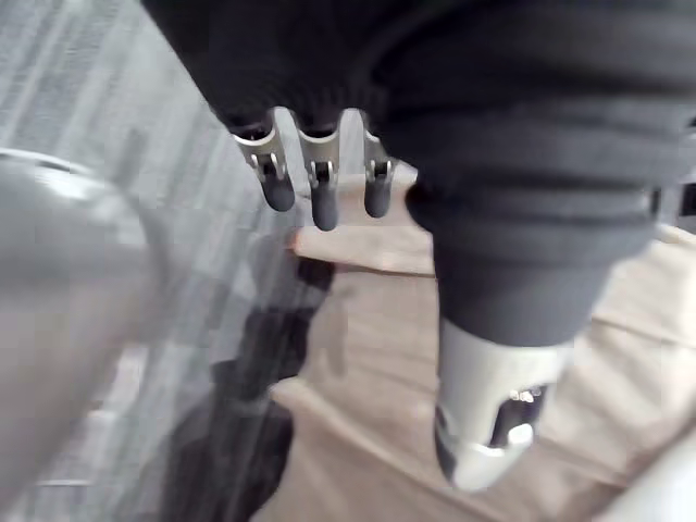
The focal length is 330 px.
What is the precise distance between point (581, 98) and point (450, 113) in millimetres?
16

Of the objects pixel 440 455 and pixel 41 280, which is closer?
pixel 440 455

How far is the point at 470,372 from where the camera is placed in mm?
66

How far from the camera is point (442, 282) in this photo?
0.214 ft

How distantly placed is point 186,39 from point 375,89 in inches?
1.66

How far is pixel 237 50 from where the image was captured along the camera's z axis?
0.067 m

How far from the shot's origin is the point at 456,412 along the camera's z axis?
0.072m

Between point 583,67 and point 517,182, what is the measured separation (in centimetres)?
1.4

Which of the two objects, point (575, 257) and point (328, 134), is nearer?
point (575, 257)

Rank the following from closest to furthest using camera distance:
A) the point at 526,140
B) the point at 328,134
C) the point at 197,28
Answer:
1. the point at 526,140
2. the point at 197,28
3. the point at 328,134

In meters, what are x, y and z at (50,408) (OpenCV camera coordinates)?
(-0.159, 0.071, 0.169)

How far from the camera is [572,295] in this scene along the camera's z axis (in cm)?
5.5

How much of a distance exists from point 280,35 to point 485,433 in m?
0.087

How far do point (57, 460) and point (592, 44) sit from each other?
0.887 feet

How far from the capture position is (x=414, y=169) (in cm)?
6.1

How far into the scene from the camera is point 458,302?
6.3cm

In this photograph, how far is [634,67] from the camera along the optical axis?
0.125 ft

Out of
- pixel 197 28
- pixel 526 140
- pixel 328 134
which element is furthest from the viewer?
pixel 328 134

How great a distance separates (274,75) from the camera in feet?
0.234

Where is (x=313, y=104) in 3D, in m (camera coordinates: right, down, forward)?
(-0.010, -0.039, 0.077)

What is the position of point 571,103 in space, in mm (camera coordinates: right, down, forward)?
(27, -21, 41)

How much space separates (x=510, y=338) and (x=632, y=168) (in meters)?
0.031
